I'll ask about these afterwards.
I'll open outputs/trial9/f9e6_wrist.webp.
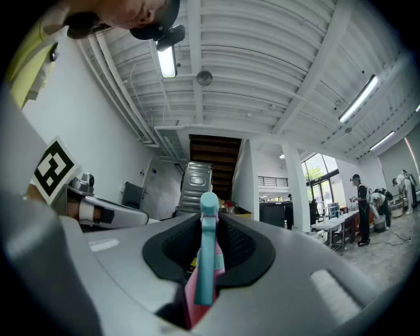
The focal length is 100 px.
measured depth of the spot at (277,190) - 659 centimeters
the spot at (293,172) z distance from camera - 163 centimeters
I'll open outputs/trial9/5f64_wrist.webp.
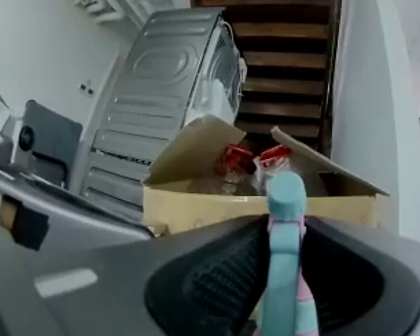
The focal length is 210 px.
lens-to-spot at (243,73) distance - 129 centimeters
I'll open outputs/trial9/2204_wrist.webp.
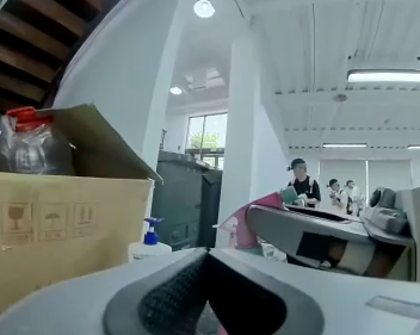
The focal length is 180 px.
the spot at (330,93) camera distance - 252 centimeters
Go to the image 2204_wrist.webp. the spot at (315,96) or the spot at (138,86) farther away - The spot at (315,96)
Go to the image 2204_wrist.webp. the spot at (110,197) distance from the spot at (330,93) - 332 centimeters
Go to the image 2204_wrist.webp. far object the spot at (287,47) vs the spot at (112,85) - The spot at (287,47)
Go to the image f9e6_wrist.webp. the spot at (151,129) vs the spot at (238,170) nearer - The spot at (151,129)
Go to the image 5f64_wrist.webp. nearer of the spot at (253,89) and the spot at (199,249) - The spot at (199,249)
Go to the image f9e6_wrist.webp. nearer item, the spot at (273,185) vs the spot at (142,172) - The spot at (142,172)
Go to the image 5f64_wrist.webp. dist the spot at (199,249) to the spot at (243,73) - 139 centimeters
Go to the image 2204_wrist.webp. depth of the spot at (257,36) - 164 centimeters
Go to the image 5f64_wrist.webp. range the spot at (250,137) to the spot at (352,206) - 212 centimeters
